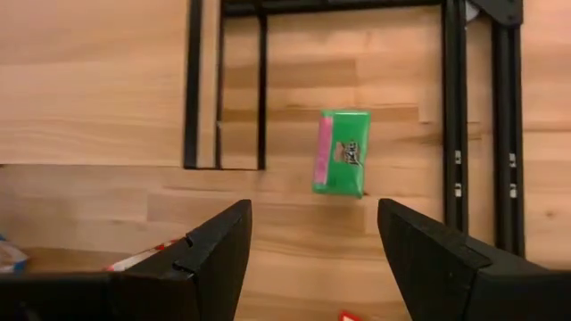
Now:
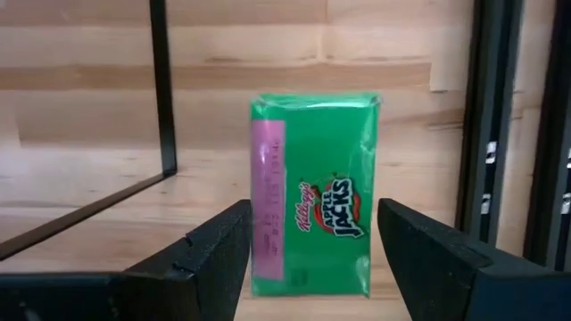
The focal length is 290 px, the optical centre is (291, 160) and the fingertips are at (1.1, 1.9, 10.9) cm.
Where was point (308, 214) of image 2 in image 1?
[338, 155]
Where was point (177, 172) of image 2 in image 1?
[266, 170]
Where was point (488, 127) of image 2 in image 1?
[453, 142]
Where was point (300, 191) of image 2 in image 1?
[337, 145]
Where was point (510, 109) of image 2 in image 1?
[467, 132]
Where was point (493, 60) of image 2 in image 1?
[453, 103]
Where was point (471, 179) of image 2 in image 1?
[448, 175]
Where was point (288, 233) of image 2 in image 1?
[330, 162]
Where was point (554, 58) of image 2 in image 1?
[494, 103]
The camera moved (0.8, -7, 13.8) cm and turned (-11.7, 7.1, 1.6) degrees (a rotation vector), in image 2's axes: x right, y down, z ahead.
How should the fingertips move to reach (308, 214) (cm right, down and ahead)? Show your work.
Same point in image 1: (338, 155)
Lens distortion: small
Corrected for the turn = (338, 155) rotated by (11.7, -7.1, -1.6) degrees = (301, 94)
Parallax in y = 94 − 214 = -120 px
Pixels from centre = 94 − 160 = -66 px
Depth = (focal length × move down − pixels from centre × move ahead) / parallax = (290 × (-7) − (-66) × 13.8) / (-120) = (-2030 − (-910.8)) / (-120) = -1119.2 / (-120) = 9.3 cm
Right of the camera = (x − centre x) × depth / focal length = (308 − 291) × 9.3 / 290 = 0.5 cm
Down from the camera = (y − centre y) × depth / focal length = (214 − 160) × 9.3 / 290 = 1.7 cm
Offset = (right, down, depth) − fingertips = (0.5, 1.7, 9.3) − (1.1, 1.9, 10.9) = (-0.6, -0.2, -1.6) cm
Between the fingers? yes
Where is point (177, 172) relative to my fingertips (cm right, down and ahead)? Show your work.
Same point in image 1: (266, 170)
Lens distortion: small
Corrected for the turn = (266, 170) rotated by (11.7, -7.1, -1.6) degrees = (228, 111)
Parallax in y = 111 − 172 = -61 px
Pixels from centre = 111 − 160 = -49 px
Depth = (focal length × move down − pixels from centre × move ahead) / parallax = (290 × (-7) − (-49) × 13.8) / (-61) = (-2030 − (-676.2)) / (-61) = -1353.8 / (-61) = 22.2 cm
Right of the camera = (x − centre x) × depth / focal length = (177 − 291) × 22.2 / 290 = -8.7 cm
Down from the camera = (y − centre y) × depth / focal length = (172 − 160) × 22.2 / 290 = 0.9 cm
Offset = (right, down, depth) − fingertips = (-8.7, 0.9, 22.2) − (1.1, 1.9, 10.9) = (-9.8, -1.0, 11.3) cm
Between the fingers? no
